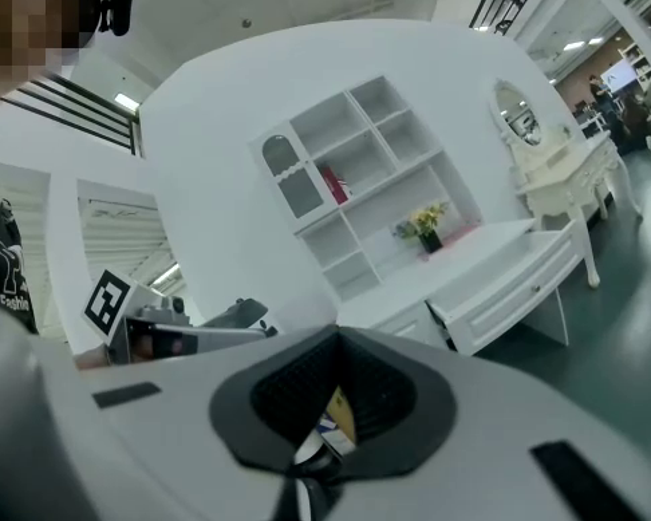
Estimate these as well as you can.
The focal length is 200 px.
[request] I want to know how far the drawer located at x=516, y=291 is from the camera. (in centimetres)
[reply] Roughly 45.5 centimetres from the viewpoint.
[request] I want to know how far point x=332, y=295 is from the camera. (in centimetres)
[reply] Around 114.5 centimetres.
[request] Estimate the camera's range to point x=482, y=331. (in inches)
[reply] 19.2 inches, roughly.
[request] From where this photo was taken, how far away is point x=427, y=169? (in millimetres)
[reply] I'd estimate 1177 millimetres.
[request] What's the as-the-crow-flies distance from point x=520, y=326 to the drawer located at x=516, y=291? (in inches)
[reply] About 38.1 inches apart.
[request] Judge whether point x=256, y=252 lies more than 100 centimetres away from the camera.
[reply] yes
